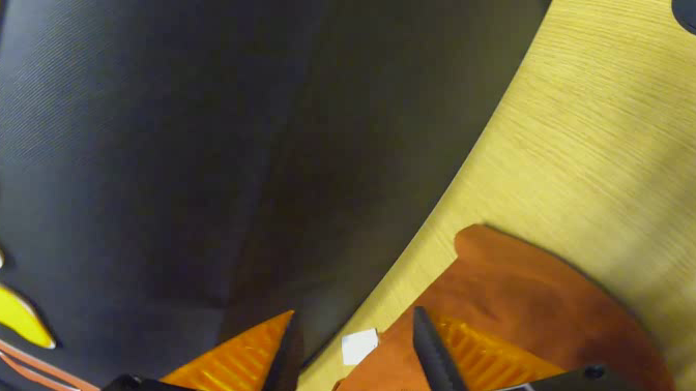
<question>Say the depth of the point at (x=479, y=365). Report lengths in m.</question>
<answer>0.098 meters.</answer>
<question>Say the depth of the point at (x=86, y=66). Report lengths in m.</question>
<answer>0.118 meters.</answer>
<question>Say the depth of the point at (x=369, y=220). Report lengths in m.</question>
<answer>0.289 meters.</answer>
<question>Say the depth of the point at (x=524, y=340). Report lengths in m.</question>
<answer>0.187 meters.</answer>
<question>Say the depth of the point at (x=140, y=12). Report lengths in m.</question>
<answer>0.115 meters.</answer>
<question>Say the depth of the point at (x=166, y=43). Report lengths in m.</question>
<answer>0.132 meters.</answer>
